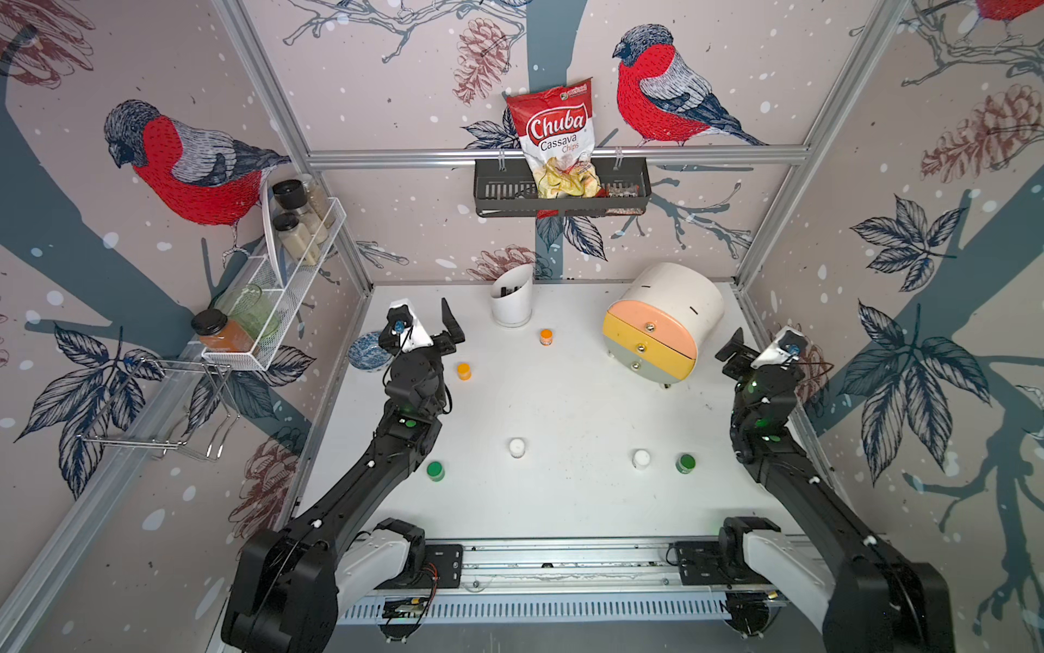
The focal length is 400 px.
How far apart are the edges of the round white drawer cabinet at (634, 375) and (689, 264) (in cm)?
29.3
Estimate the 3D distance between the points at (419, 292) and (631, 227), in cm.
66.8
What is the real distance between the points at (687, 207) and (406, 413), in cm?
91.9
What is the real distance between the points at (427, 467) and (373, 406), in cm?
23.4
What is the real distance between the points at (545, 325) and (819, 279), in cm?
68.0
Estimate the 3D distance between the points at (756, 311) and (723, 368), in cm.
56.7
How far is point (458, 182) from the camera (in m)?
1.020
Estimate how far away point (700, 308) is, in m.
0.850
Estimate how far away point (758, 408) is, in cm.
62.3
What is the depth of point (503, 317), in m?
1.086
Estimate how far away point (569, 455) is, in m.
0.881
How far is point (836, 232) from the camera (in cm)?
87.3
